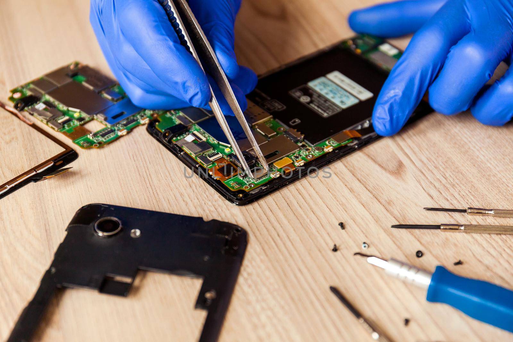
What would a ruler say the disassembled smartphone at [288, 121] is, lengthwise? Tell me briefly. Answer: It measures roughly 0.130 metres.
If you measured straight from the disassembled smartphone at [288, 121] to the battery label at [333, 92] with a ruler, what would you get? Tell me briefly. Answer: My estimate is 0.038 metres.
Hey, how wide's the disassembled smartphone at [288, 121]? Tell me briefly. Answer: Maybe 0.058 metres.
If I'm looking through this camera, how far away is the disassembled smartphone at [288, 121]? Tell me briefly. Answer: Roughly 0.391 metres from the viewpoint.
